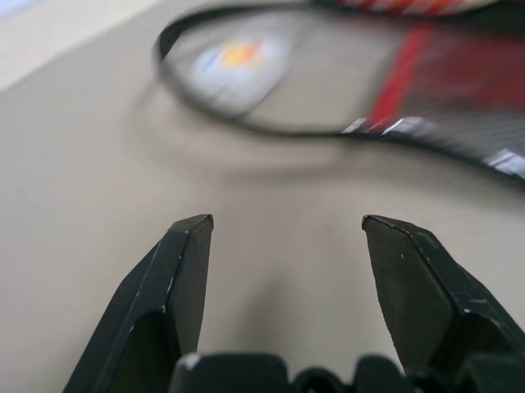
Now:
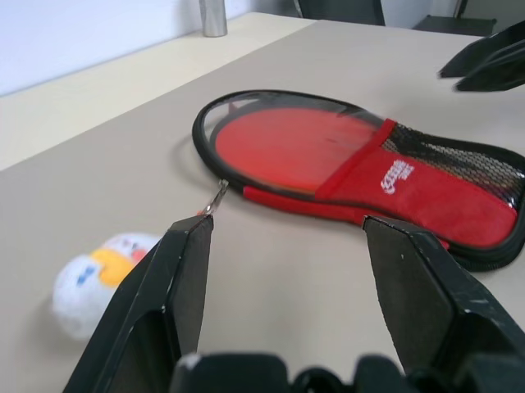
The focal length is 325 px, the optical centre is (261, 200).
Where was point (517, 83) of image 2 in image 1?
out of view
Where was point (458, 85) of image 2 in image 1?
out of view
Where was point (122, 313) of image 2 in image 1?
on the gripper
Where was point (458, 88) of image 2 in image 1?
out of view
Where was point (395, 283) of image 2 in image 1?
on the gripper
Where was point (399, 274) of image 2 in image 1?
on the gripper
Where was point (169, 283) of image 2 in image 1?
on the gripper
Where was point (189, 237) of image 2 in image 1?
on the gripper
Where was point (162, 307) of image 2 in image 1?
on the gripper
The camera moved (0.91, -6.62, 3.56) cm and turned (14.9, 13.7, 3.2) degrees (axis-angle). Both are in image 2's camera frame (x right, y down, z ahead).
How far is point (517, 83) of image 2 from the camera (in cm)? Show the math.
Same point in image 1: out of view, so can't triangulate
Estimated depth ≈ 22.6 cm
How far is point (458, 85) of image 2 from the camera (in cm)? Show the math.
Same point in image 1: out of view, so can't triangulate
Estimated depth ≈ 23.8 cm
